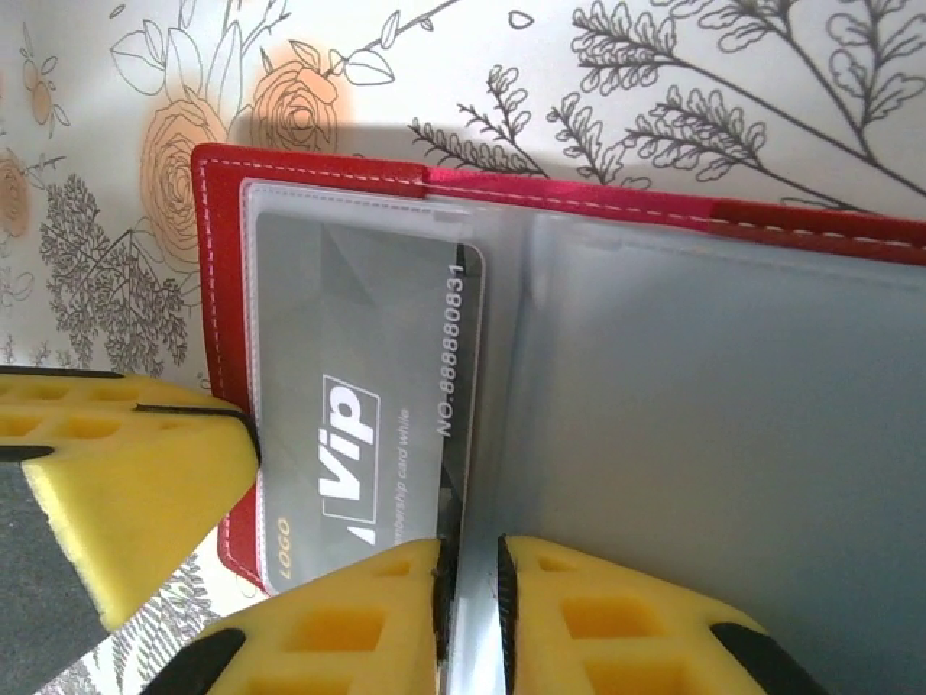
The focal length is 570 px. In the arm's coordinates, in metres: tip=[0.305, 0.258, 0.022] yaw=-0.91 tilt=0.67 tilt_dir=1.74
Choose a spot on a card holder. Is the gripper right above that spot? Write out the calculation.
Card holder: at (702, 380)
Where the gripper would land: (478, 559)
Gap right in the picture ≈ 0.034 m
Gap up in the picture ≈ 0.033 m
Picture right, in the arm's axes = (cos(yaw), sin(yaw)) = (cos(-0.91), sin(-0.91)) = (0.614, -0.790)
Picture up, in the arm's axes = (-sin(yaw), cos(yaw)) = (0.790, 0.614)
Move = gap right · picture right + gap up · picture up = 0.034 · (0.614, -0.790) + 0.033 · (0.790, 0.614) = (0.047, -0.007) m
Goal = tip + move = (0.305, 0.258) + (0.047, -0.007) = (0.352, 0.251) m
Length of the move = √(0.047² + (-0.007)²) = 0.048 m
Lined up (within 0.02 m)? 0.048 ≥ 0.02, so no
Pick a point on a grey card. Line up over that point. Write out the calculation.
Grey card: at (368, 317)
Where the gripper would land: (478, 559)
Gap right in the picture ≈ -0.018 m
Gap up in the picture ≈ 0.041 m
Picture right, in the arm's axes = (cos(yaw), sin(yaw)) = (cos(-0.91), sin(-0.91)) = (0.614, -0.790)
Picture up, in the arm's axes = (-sin(yaw), cos(yaw)) = (0.790, 0.614)
Move = gap right · picture right + gap up · picture up = -0.018 · (0.614, -0.790) + 0.041 · (0.790, 0.614) = (0.021, 0.039) m
Goal = tip + move = (0.305, 0.258) + (0.021, 0.039) = (0.326, 0.297) m
Length of the move = √(0.021² + 0.039²) = 0.044 m
Lined up before the move (within 0.02 m)? 0.044 ≥ 0.02, so no
